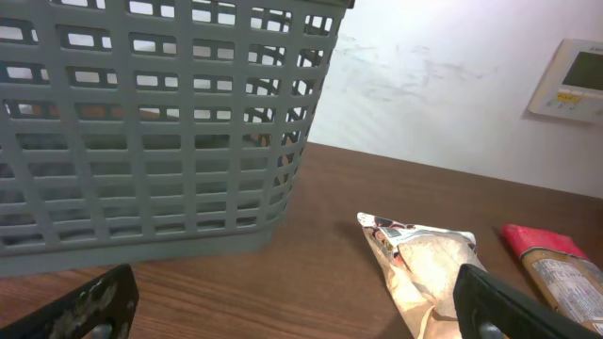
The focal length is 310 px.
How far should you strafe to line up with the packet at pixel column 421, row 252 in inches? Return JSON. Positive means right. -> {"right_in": 5.0}
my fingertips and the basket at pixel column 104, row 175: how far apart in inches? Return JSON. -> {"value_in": 7.8}
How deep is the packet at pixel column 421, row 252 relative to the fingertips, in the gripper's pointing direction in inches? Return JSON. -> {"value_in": 7.1}
